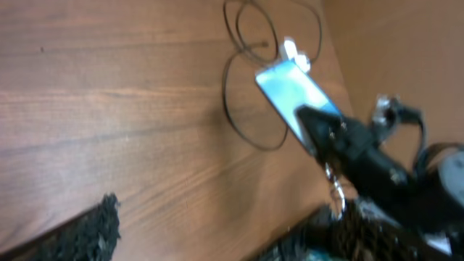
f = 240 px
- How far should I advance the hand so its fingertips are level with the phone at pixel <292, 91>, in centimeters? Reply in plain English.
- Measured along the approach axis, the fingertips are short of the phone at pixel <292, 91> by 28.2 centimeters.
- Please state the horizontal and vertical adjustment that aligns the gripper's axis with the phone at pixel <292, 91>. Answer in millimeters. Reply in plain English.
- The in-plane displacement from the gripper axis to the phone at pixel <292, 91> amounts to 92 millimeters right and 33 millimeters down.
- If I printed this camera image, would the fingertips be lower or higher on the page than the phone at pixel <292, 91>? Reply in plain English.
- The fingertips are lower in the camera image.
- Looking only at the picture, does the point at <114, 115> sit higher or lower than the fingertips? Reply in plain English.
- The point at <114, 115> is higher in the picture.
